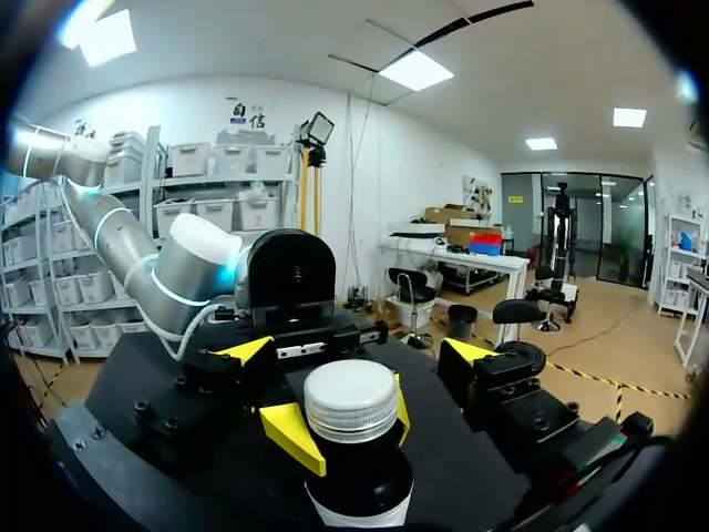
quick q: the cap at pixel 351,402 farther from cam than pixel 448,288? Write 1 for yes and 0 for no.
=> 0
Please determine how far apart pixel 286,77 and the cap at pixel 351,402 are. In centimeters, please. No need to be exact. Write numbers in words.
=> two hundred seventy-six centimetres
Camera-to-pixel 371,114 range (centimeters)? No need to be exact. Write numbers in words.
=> two hundred fifty-one centimetres
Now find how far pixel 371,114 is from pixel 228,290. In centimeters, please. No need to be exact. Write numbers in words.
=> two hundred ninety-three centimetres
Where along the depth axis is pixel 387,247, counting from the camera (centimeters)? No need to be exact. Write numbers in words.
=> two hundred thirty-six centimetres
